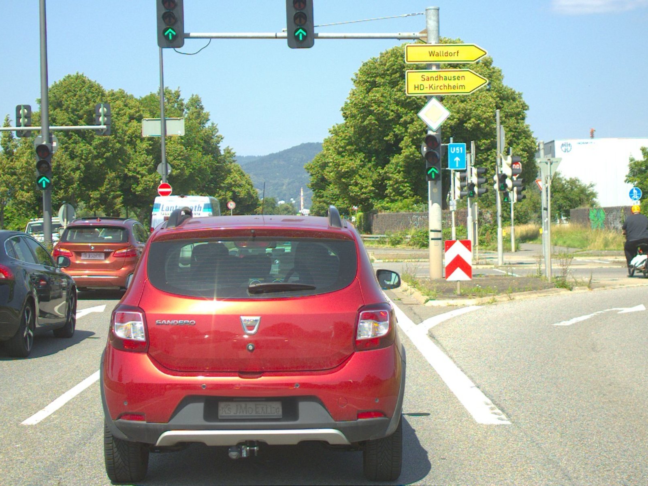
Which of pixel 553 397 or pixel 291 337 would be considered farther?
pixel 553 397

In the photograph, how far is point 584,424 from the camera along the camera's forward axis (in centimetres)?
1048

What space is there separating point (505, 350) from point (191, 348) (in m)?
9.58

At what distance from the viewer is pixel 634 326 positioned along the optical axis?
788 inches

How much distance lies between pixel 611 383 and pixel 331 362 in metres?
6.31

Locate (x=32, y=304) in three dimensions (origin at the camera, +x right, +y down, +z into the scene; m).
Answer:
(-3.21, 0.67, 15.28)

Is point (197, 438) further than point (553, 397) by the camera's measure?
No

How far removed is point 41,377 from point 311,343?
6799 millimetres

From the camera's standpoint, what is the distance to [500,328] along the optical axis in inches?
773

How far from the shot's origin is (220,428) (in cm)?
740

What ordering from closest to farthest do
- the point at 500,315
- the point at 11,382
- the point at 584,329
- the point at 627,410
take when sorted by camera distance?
1. the point at 627,410
2. the point at 11,382
3. the point at 584,329
4. the point at 500,315

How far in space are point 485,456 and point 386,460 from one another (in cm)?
181

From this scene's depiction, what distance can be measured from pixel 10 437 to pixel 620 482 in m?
4.24

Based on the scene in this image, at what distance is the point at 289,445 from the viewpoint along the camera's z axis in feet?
24.8

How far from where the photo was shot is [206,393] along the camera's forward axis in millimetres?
7232

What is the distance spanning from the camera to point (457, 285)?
3027cm

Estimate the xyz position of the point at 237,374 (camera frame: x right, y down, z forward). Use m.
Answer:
(-0.46, 0.68, 7.29)

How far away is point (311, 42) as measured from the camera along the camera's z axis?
33.5 meters

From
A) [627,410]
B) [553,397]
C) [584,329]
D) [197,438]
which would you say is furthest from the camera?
[584,329]

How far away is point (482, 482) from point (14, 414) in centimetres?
443

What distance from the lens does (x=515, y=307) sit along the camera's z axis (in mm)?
24024

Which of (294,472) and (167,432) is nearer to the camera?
(167,432)

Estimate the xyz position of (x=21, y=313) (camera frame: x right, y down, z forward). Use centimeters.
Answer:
(-323, 75, 1480)
